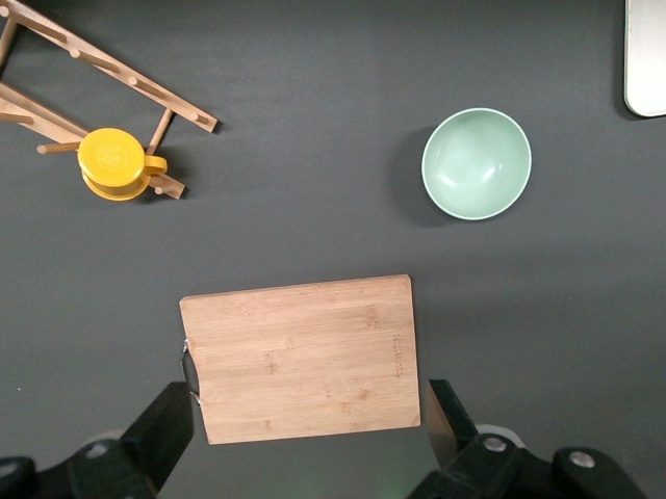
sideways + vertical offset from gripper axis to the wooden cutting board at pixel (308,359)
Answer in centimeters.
left by 3.1 centimeters, down by 12.9 centimeters

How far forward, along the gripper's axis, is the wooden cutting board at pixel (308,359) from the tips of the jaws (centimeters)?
41.7 centimeters

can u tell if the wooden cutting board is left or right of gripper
left

